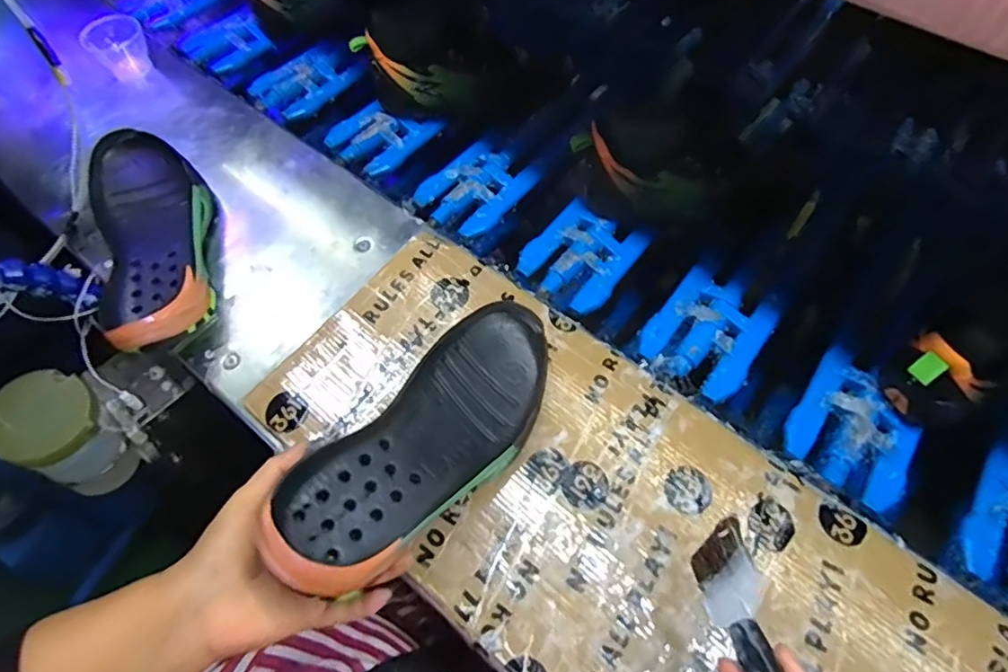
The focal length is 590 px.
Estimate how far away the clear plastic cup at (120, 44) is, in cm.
68.2
